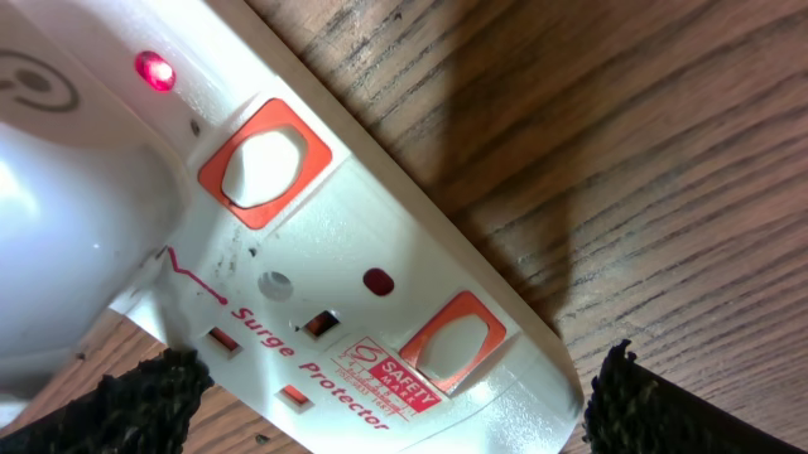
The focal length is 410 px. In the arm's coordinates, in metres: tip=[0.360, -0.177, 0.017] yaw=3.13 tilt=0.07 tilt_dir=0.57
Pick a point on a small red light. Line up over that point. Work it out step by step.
Small red light: pixel (153, 67)
Spot straight below the gripper: (399, 375)
Offset right in the picture: about -0.043 m
Offset up in the picture: about 0.067 m
Picture right, in the arm's axes = (cos(yaw), sin(yaw)) = (cos(3.13), sin(3.13)) = (-1.000, 0.012)
Picture up, in the arm's axes = (-sin(yaw), cos(yaw)) = (-0.012, -1.000)
Move = offset right * picture right + offset up * picture up = -0.043 * (-1.000, 0.012) + 0.067 * (-0.012, -1.000) = (0.042, -0.068) m
Goal = tip + move = (0.360, -0.177) + (0.042, -0.068) = (0.402, -0.245) m
Length of the move = sqrt(0.042^2 + (-0.068)^2) = 0.080 m
Lined up already (within 0.02 m)? 0.080 >= 0.02, so no
